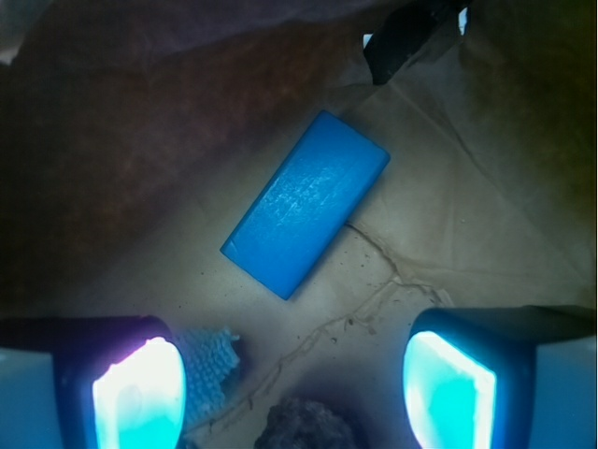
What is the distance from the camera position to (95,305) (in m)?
0.118

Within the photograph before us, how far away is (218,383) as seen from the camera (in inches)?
3.56

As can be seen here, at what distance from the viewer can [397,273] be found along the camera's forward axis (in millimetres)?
119

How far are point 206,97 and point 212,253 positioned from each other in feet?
0.191

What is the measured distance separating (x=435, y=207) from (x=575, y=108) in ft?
0.187

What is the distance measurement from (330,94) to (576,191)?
0.104 metres

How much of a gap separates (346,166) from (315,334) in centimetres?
6.3

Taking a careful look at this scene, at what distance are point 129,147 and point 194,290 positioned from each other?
58mm

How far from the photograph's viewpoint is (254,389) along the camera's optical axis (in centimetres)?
11.3

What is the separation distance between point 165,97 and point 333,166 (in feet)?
0.195

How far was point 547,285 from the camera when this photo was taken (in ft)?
0.369

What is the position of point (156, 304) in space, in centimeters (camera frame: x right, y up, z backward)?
(-5.0, -3.0, -12.1)

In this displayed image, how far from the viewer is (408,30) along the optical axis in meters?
0.112

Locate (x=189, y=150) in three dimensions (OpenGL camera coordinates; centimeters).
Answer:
(-3.6, 3.0, -11.6)

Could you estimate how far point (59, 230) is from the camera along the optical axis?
0.332 ft

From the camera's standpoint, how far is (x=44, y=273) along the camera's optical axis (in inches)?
4.17

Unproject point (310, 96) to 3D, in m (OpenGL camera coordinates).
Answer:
(0.011, 0.055, -0.128)

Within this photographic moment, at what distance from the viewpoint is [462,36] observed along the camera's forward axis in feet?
0.347
